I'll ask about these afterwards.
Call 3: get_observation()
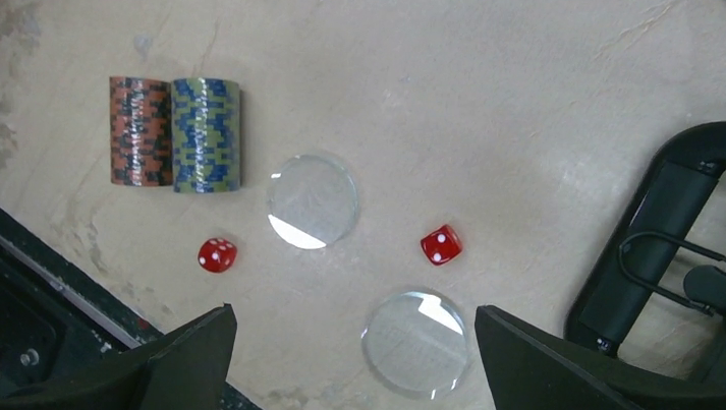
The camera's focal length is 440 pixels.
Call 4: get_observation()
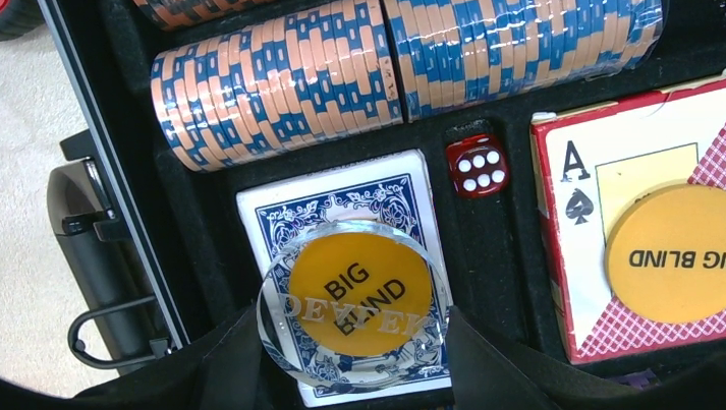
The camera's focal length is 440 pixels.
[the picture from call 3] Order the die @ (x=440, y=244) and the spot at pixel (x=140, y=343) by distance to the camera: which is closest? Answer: The die @ (x=440, y=244) is the nearer one.
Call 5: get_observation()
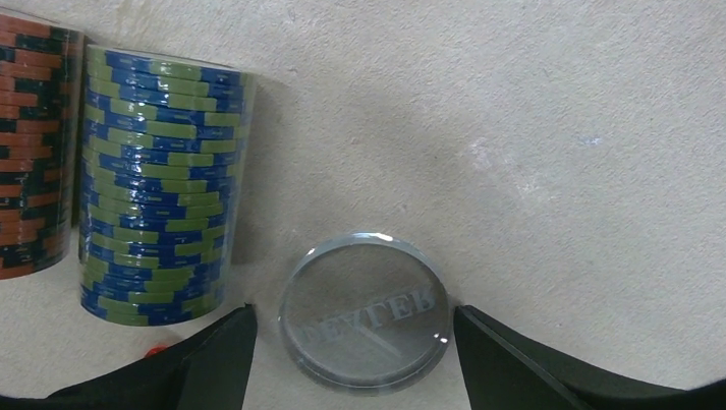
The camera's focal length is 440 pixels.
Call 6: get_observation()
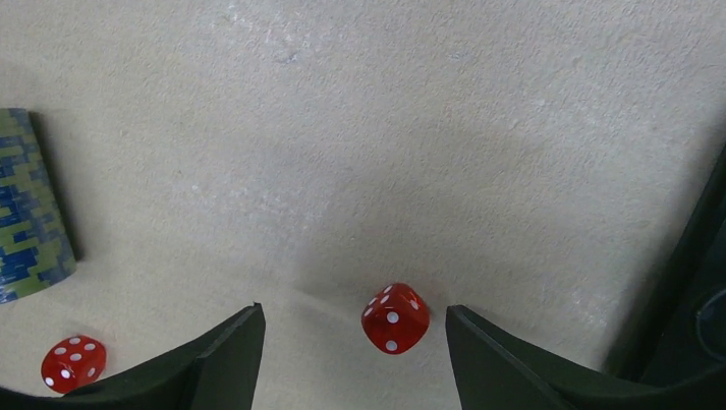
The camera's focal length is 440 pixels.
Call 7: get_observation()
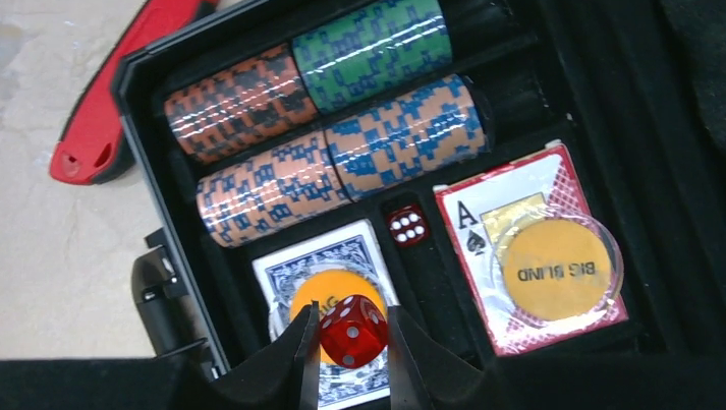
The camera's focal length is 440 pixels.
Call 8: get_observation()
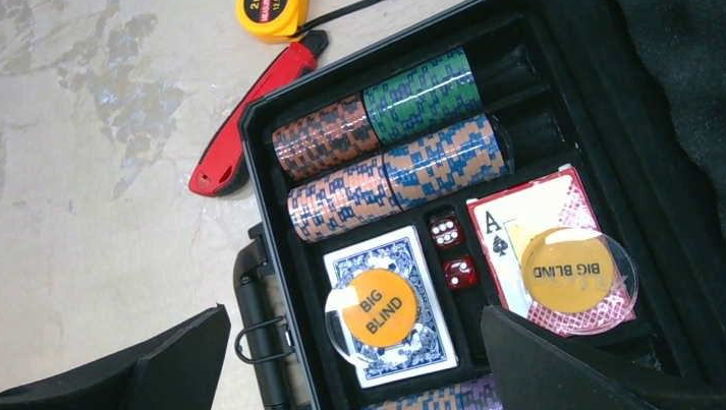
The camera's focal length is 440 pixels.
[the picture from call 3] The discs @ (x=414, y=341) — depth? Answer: It's roughly 0.265 m from the lens.
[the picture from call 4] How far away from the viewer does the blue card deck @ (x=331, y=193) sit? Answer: About 0.149 m.
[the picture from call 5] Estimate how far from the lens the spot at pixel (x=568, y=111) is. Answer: About 0.134 m.
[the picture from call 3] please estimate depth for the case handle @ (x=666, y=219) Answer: Looks like 0.201 m.
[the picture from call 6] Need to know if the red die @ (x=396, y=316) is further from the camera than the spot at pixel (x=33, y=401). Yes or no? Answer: Yes
